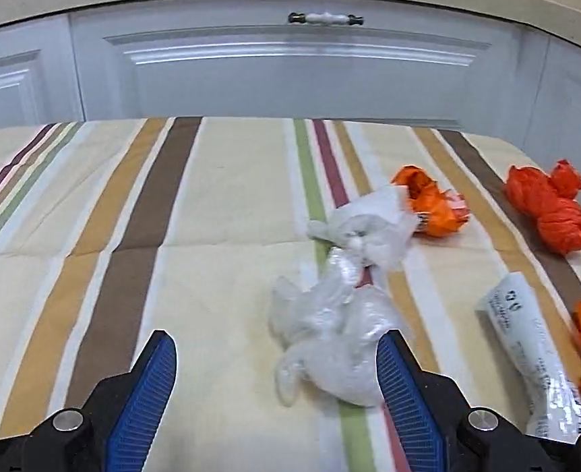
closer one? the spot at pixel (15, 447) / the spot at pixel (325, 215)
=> spot at pixel (15, 447)
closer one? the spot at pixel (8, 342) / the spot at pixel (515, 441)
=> spot at pixel (515, 441)
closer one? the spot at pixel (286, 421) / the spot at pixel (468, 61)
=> spot at pixel (286, 421)
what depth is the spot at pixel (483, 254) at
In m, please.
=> 0.263
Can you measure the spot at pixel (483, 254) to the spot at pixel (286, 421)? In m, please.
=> 0.178
